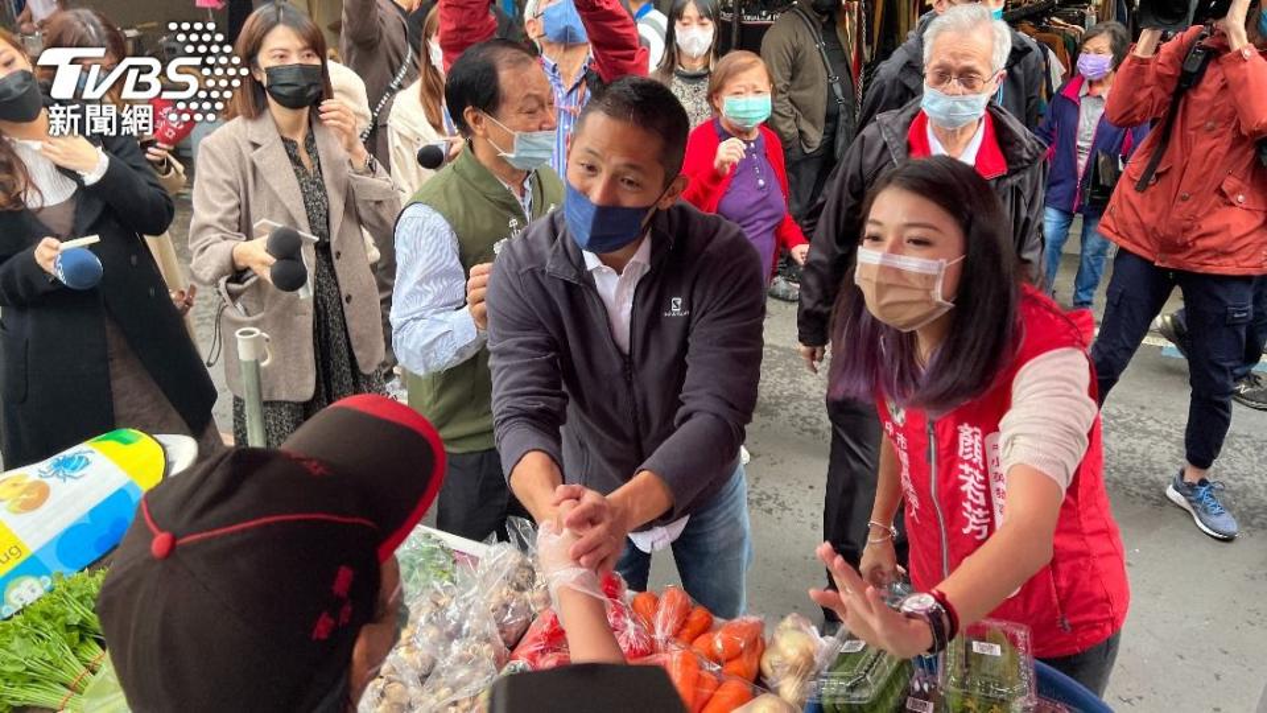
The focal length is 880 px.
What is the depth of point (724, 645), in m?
1.562
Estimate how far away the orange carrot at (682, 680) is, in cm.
147.1
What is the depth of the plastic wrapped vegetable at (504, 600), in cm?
174.9
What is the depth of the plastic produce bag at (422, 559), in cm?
186.1
